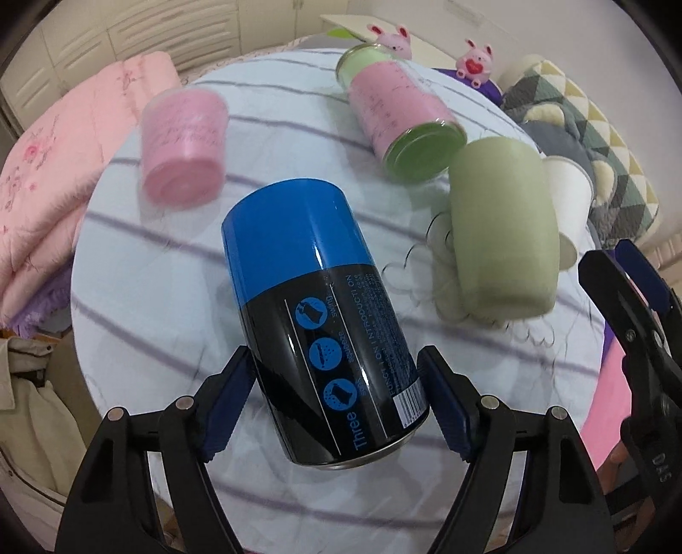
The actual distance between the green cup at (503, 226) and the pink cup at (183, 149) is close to one hundred eighty millimetres.
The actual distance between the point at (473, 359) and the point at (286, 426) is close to one hundred twenty-four millimetres.
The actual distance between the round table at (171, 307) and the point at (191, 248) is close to thirty-nine millimetres.
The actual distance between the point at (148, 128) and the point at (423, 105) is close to one hundred seventy-nine millimetres.
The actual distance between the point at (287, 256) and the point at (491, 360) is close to one hundred forty-seven millimetres.
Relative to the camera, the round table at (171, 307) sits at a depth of one hundred thirty-four millimetres.
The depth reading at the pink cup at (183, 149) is one hundred sixteen millimetres.
